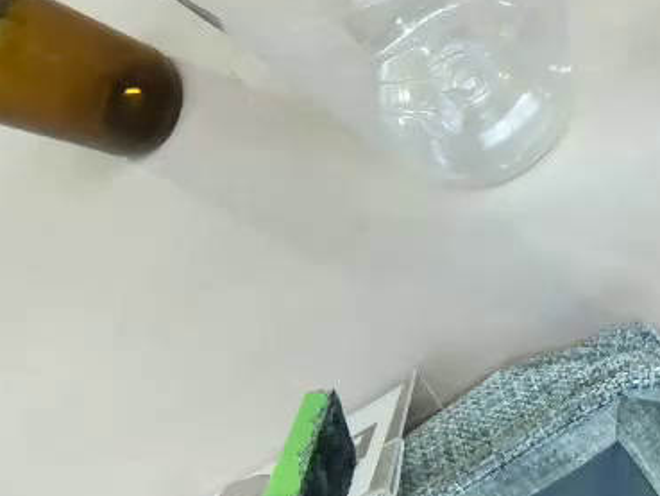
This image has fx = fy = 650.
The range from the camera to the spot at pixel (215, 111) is 28cm.
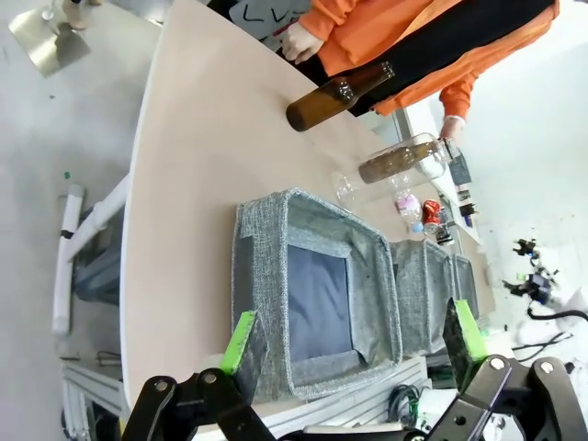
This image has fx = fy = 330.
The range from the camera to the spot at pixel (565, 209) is 259cm.
